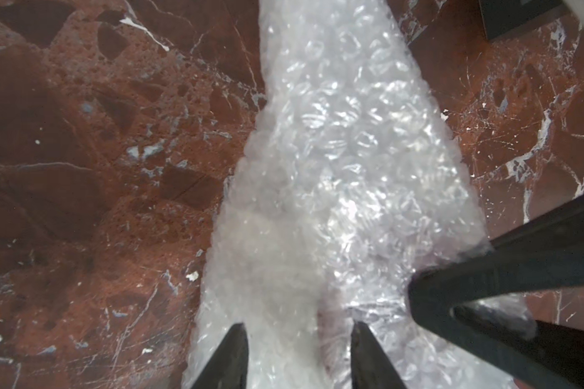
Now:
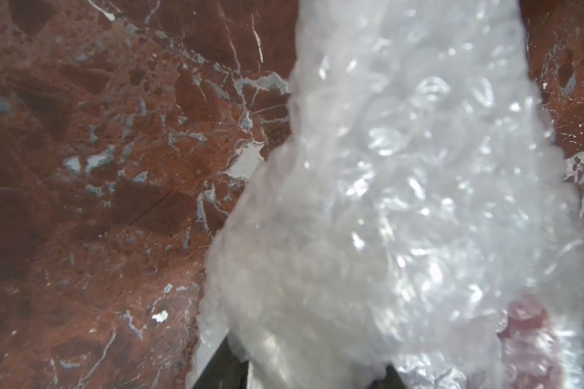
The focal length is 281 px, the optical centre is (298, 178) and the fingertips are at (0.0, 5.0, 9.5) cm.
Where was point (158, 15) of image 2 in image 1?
[199, 48]
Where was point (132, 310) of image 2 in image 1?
[170, 270]
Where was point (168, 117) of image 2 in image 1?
[204, 120]
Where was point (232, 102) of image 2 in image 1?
[250, 111]
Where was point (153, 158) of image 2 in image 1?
[192, 149]
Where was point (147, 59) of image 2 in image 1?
[191, 78]
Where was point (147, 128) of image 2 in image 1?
[188, 127]
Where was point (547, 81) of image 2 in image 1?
[486, 102]
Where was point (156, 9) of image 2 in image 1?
[198, 44]
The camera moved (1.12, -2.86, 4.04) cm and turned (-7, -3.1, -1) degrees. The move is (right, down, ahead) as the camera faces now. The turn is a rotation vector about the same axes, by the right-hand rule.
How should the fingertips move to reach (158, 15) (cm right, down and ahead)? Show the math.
Match in image 1: (199, 48)
Lens distortion: small
Without the rotation = (199, 48) rotated by (7, 3.1, 1) degrees = (212, 5)
Disparity in x = 212 - 158 = 54 px
Pixels from centre = 212 - 298 = -86 px
Depth = (focal length · move right - pixels from centre · move ahead) / disparity = (281 · 1.12 - (-86) · 4.04) / 54 = (314.72 - (-347.44)) / 54 = 662.16 / 54 = 12.3 cm
Right of the camera ≈ -6.1 cm
Down from the camera ≈ -6.7 cm
From the fingertips = (right, down, depth) - fingertips = (-6.1, -6.7, 12.3) - (0.0, 5.0, 9.5) = (-6.1, -11.7, 2.8) cm
If I closed now, would that point be between the fingertips? no
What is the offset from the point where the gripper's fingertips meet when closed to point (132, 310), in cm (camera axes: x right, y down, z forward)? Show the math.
Match in image 1: (170, 270)
Lens distortion: small
Without the rotation = (170, 270) rotated by (7, 3.1, 1) degrees = (190, 230)
Disparity in y = 230 - 310 = -80 px
Pixels from centre = 230 - 178 = 52 px
Depth = (focal length · move down - pixels from centre · move ahead) / disparity = (281 · (-2.86) - 52 · 4.04) / (-80) = (-803.66 - 210.08) / (-80) = -1013.74 / (-80) = 12.7 cm
Right of the camera ≈ -7.6 cm
Down from the camera ≈ 5.6 cm
From the fingertips = (right, down, depth) - fingertips = (-7.6, 5.6, 12.7) - (0.0, 5.0, 9.5) = (-7.6, 0.6, 3.2) cm
If I closed now, would that point be between the fingertips? no
